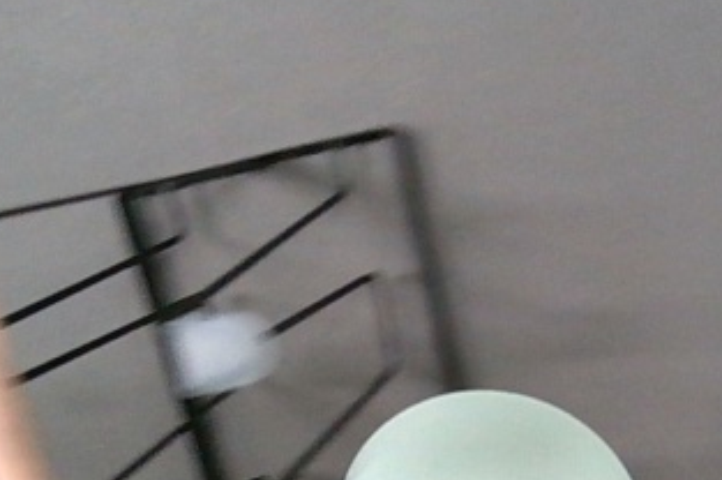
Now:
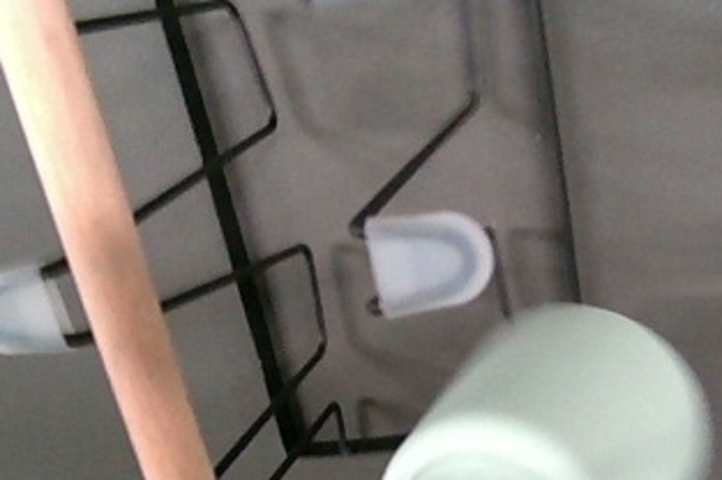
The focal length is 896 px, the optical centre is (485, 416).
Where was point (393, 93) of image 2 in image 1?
[330, 360]
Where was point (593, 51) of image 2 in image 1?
[485, 331]
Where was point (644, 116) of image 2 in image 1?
[530, 380]
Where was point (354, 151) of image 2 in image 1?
[301, 403]
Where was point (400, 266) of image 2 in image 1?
out of view
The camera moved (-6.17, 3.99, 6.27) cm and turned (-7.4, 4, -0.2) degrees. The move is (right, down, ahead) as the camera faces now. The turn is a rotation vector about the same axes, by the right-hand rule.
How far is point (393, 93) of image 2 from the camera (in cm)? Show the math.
In image 1: (330, 360)
Lens distortion: small
Corrected for the turn = (330, 360) rotated by (7.4, -4, 0.2) degrees = (262, 240)
Parallax in y = 240 − 93 = 147 px
Pixels from centre = 240 − 416 = -176 px
Depth = (focal length × move down − pixels from centre × move ahead) ÷ parallax = (896 × 3.99 − (-176) × 6.27) ÷ 147 = (3575.04 − (-1103.52)) ÷ 147 = 4678.56 ÷ 147 = 31.8 cm
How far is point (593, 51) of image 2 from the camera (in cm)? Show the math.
In image 1: (485, 331)
Lens distortion: small
Corrected for the turn = (485, 331) rotated by (7.4, -4, 0.2) degrees = (422, 212)
Parallax in x = 422 − 593 = -171 px
Pixels from centre = 422 − 485 = -63 px
Depth = (focal length × move right − pixels from centre × move ahead) ÷ parallax = (896 × (-6.17) − (-63) × 6.27) ÷ (-171) = (-5528.32 − (-395.01)) ÷ (-171) = -5133.31 ÷ (-171) = 30.0 cm
